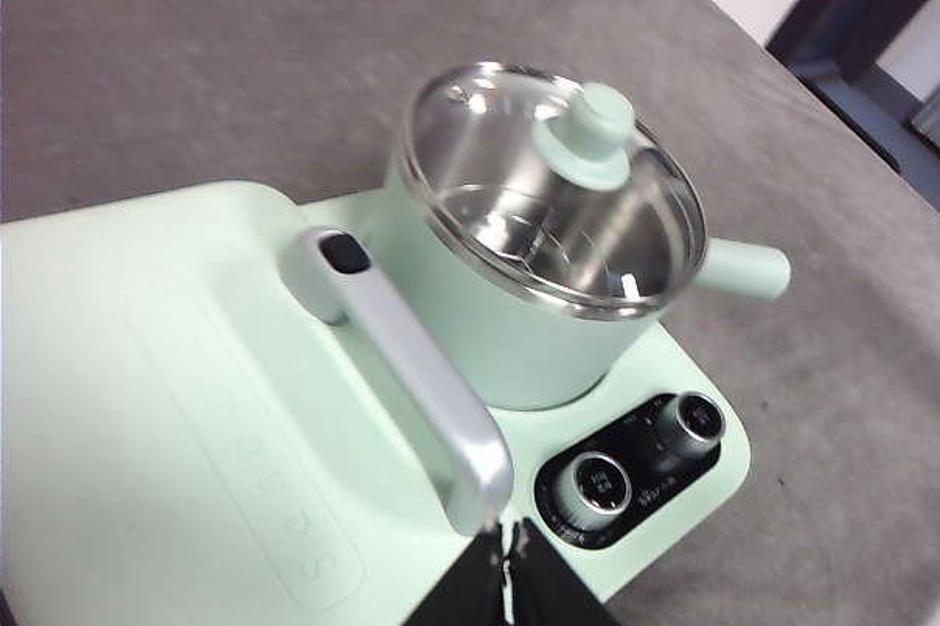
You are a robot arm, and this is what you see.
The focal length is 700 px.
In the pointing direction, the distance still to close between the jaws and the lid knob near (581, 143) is 21.6 centimeters.
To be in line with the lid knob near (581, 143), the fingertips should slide 3.1 centimeters to the right.
